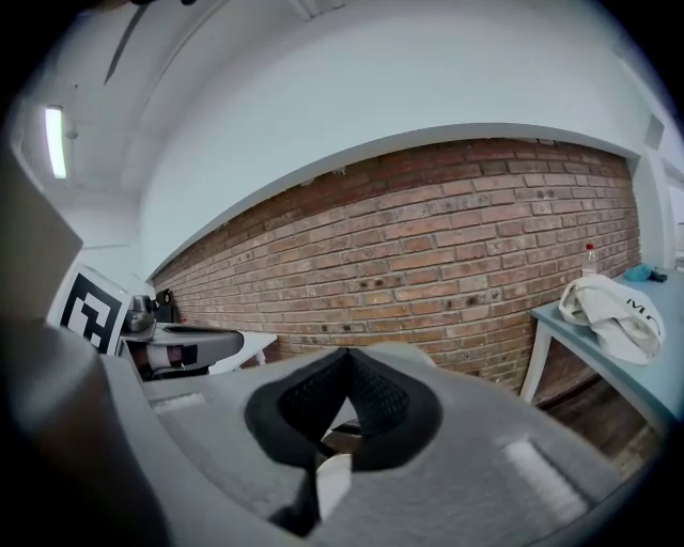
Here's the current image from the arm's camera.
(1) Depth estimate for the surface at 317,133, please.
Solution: Maybe 0.469 m.
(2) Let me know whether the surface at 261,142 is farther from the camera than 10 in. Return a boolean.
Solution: true
